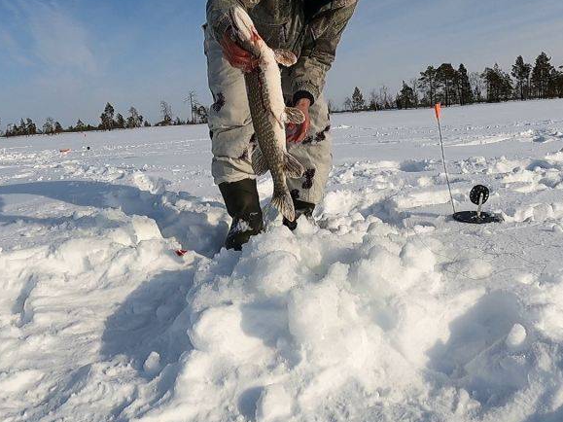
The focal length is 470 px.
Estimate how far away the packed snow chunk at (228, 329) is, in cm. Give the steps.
Opposite edges: (190, 340), (261, 340)
Real size ≈ 24.0 cm
Size in the image = 261 − 190 = 71 px
Depth = focal length × real size ÷ size in the image = 470 × 24.0 ÷ 71 = 158.9 cm
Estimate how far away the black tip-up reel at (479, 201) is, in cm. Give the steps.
Opposite edges: (452, 217), (503, 217)
Real size ≈ 31.3 cm
Size in the image = 503 − 452 = 51 px
Depth = focal length × real size ÷ size in the image = 470 × 31.3 ÷ 51 = 288.5 cm
